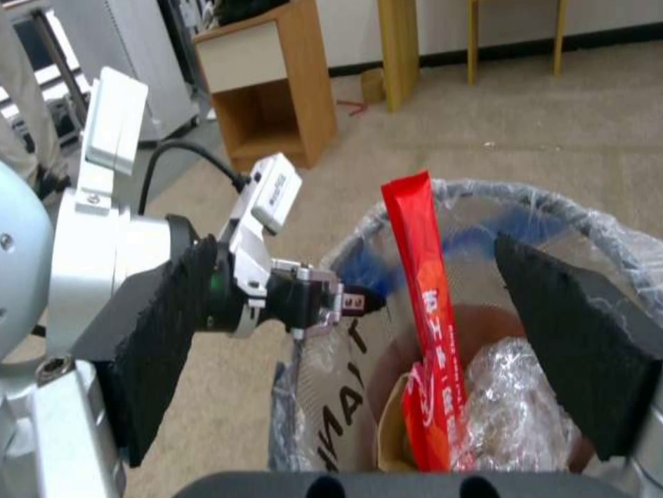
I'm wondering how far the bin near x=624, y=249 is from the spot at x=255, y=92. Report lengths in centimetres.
163.7 cm.
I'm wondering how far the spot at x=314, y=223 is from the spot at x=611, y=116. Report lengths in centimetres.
99.0 cm.
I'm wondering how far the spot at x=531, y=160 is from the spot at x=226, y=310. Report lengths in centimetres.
108.5 cm.
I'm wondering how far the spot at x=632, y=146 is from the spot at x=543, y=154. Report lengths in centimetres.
21.4 cm.
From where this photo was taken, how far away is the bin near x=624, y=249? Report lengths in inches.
7.9 in.
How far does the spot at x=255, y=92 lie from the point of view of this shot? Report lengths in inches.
64.6 in.
